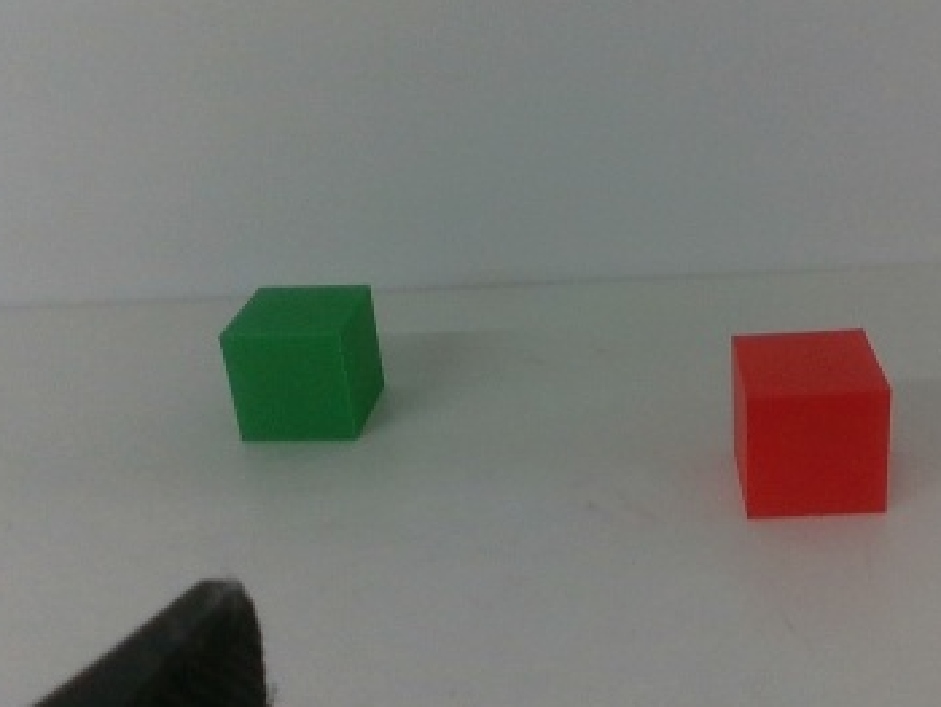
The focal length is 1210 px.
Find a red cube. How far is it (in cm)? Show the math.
Location: (810, 377)
Edge pixels: (809, 334), (814, 514)
Size in the image = sqrt((814 - 809)^2 + (514 - 334)^2) = 180 px
Actual size: about 6.6 cm
Depth = focal length * actual size / size in the image = 1210 * 6.6 / 180 = 44.4 cm
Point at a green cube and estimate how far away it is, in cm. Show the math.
Location: (302, 353)
Edge pixels: (228, 367), (381, 360)
Size in the image = sqrt((381 - 228)^2 + (367 - 360)^2) = 153 px
Actual size: about 6.8 cm
Depth = focal length * actual size / size in the image = 1210 * 6.8 / 153 = 53.8 cm
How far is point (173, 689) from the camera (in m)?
0.094
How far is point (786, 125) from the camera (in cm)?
62.0
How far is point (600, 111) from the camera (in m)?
0.622
